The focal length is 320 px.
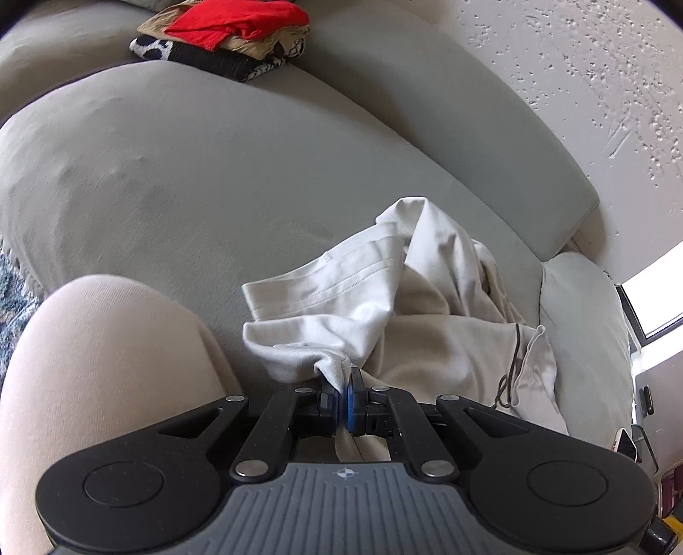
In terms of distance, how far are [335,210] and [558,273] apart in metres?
0.588

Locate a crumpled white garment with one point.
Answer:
[384, 308]

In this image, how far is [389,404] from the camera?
0.321ft

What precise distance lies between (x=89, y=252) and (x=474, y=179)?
0.690m

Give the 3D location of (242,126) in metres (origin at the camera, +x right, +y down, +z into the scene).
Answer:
(-0.127, -0.212, 0.331)

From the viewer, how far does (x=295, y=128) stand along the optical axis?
15.31 inches

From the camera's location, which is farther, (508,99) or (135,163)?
(508,99)

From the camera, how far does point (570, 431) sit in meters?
0.371

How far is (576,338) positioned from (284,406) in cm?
61.0

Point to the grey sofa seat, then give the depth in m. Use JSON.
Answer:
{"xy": [192, 179], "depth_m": 0.246}

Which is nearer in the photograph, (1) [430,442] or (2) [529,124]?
(1) [430,442]

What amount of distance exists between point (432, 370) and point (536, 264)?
0.563 m

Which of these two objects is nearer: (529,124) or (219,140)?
(219,140)

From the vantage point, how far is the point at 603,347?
0.485 meters

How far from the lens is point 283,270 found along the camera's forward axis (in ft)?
0.799

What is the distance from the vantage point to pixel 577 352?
0.469 meters

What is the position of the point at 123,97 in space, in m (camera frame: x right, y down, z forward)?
(-0.267, -0.242, 0.250)

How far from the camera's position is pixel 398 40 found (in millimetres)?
520

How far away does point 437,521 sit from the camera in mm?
44
